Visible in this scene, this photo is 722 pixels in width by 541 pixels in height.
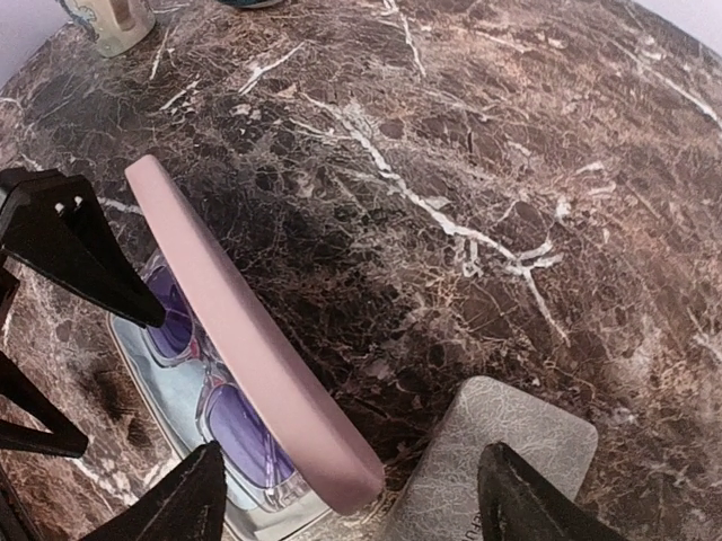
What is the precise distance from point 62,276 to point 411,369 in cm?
15.5

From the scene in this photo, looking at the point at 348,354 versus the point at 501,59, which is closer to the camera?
the point at 348,354

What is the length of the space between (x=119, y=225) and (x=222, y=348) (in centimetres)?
18.5

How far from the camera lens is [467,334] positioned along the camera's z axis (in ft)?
0.599

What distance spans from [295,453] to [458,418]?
7.1 centimetres

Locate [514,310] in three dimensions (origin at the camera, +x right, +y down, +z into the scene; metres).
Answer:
(0.083, 0.020, 0.183)

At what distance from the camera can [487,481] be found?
3.59 inches

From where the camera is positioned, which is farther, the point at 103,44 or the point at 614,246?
the point at 103,44

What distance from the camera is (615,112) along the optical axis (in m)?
0.219

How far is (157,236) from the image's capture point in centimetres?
12.6

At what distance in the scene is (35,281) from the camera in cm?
23.2

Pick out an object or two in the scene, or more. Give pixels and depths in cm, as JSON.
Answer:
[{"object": "half-raised pink lid", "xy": [248, 351], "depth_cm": 10.7}]

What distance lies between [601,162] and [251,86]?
254 mm

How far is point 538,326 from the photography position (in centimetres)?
17.9

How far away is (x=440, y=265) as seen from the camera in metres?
0.197

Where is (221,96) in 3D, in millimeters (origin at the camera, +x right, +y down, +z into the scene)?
(-99, -135, 265)

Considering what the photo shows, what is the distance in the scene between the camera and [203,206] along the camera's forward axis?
0.752 feet
